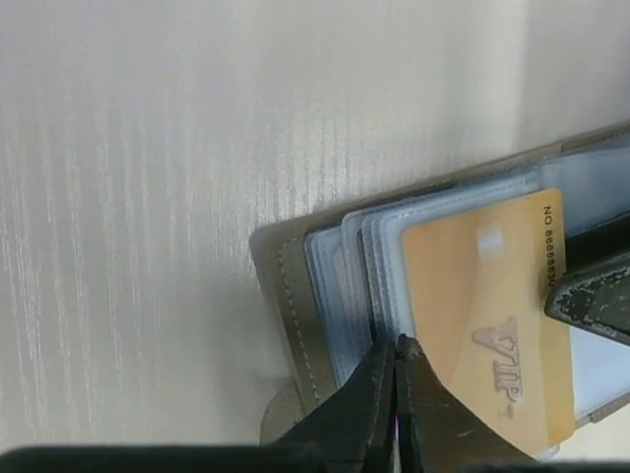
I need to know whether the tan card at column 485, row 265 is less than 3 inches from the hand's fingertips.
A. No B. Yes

B. Yes

